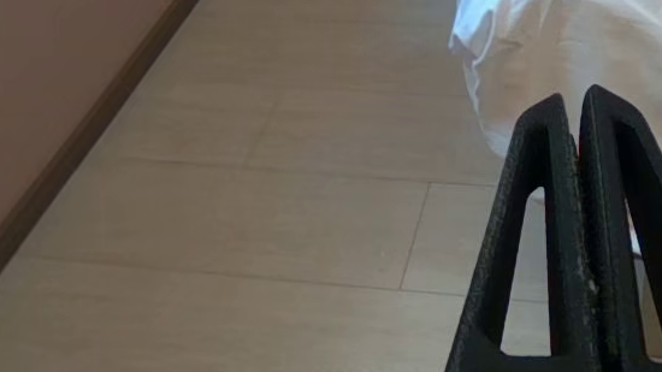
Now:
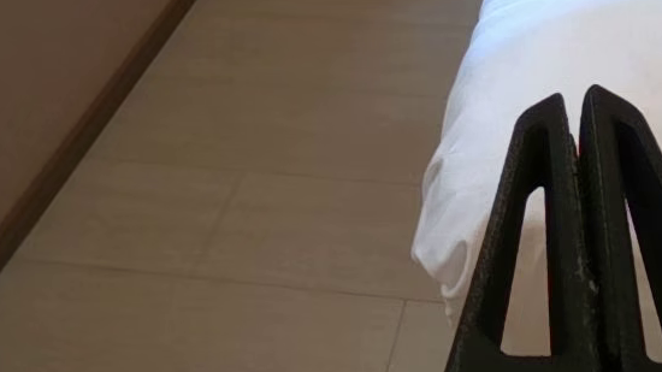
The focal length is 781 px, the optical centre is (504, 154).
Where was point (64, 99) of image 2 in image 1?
[127, 25]
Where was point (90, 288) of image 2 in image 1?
[157, 177]
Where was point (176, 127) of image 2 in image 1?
[223, 52]
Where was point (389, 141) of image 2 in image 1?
[411, 61]
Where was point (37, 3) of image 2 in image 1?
out of view
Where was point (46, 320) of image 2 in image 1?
[121, 202]
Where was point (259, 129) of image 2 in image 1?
[296, 54]
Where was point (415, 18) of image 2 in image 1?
out of view
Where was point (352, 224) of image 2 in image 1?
[381, 126]
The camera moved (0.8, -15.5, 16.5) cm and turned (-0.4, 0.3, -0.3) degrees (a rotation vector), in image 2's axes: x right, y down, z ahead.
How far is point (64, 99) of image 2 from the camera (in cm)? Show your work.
In image 1: (127, 25)
Lens distortion: small
Corrected for the turn = (127, 25) rotated by (0.4, -0.3, 0.3) degrees = (122, 17)
Parallax in y = 17 − 99 = -82 px
Pixels from centre = 17 − 154 = -137 px
Depth = (focal length × move down − pixels from centre × move ahead) / parallax = (781 × (-15.5) − (-137) × 16.5) / (-82) = (-12105.5 − (-2260.5)) / (-82) = -9845 / (-82) = 120.1 cm
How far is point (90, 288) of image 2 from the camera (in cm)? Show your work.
In image 1: (157, 177)
Lens distortion: small
Corrected for the turn = (157, 177) rotated by (0.4, -0.3, 0.3) degrees = (152, 170)
Parallax in y = 170 − 288 = -118 px
Pixels from centre = 170 − 154 = 16 px
Depth = (focal length × move down − pixels from centre × move ahead) / parallax = (781 × (-15.5) − 16 × 16.5) / (-118) = (-12105.5 − 264) / (-118) = -12369.5 / (-118) = 104.8 cm
